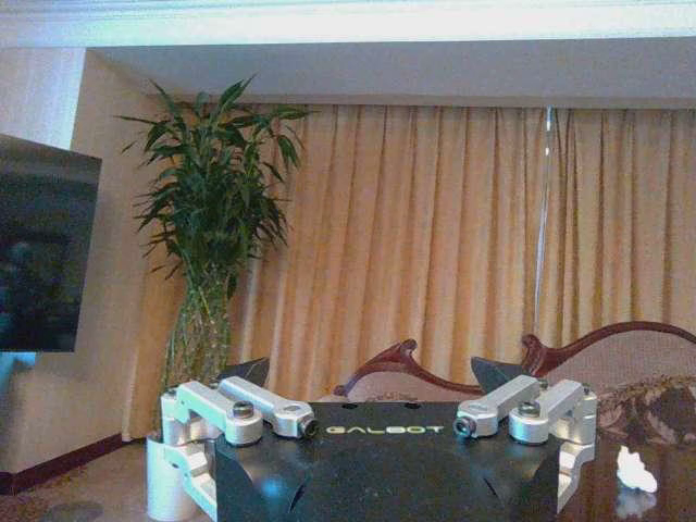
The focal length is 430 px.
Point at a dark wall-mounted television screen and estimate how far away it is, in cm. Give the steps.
Location: (44, 255)
Endpoints: (50, 147), (50, 351)
Size in pixels = 351 - 147 = 204 px
Real size ≈ 93.7 cm
Depth = focal length * real size / size in pixels = 430 * 93.7 / 204 = 197.5 cm
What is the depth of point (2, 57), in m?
2.324
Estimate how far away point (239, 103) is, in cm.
270.4
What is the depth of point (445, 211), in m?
2.618
